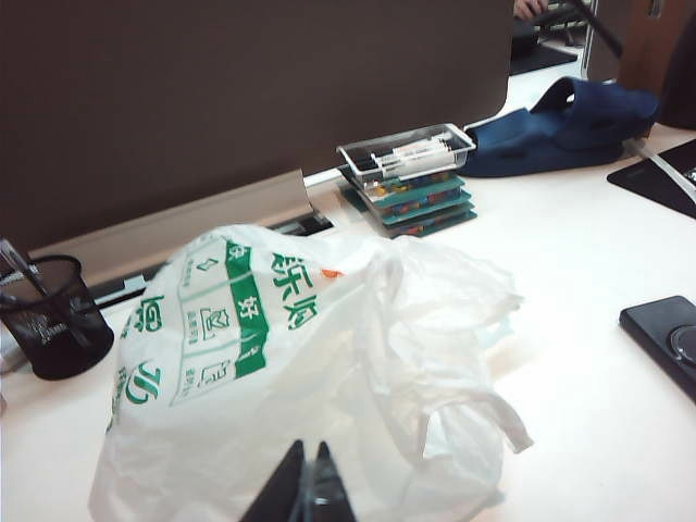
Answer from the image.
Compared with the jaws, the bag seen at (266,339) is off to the left.
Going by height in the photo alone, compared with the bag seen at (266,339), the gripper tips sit lower.
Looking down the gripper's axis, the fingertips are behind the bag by 0.199 m.
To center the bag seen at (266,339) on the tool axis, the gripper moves 0.053 m left and 0.127 m down.
